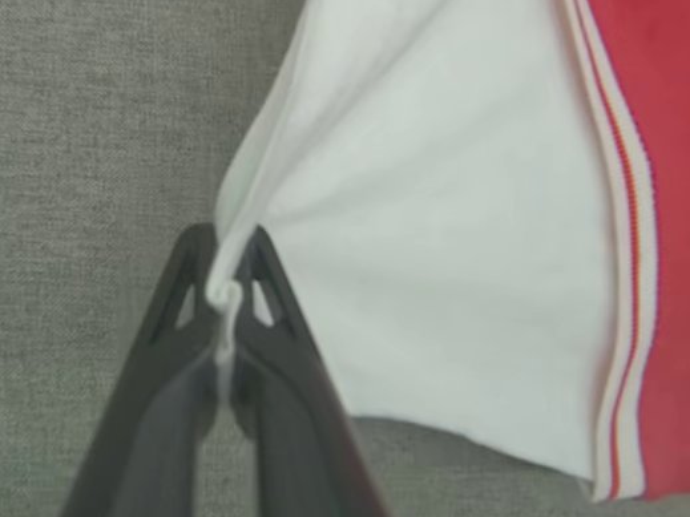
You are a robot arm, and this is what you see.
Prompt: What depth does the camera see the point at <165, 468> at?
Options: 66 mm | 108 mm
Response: 66 mm

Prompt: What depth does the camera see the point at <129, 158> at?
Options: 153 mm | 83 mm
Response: 153 mm

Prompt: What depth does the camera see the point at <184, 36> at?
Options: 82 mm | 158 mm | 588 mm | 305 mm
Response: 158 mm

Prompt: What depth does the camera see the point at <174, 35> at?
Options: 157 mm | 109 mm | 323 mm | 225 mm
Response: 157 mm

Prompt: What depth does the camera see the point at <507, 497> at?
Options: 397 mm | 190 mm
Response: 190 mm

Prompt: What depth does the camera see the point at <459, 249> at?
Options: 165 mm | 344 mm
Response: 165 mm

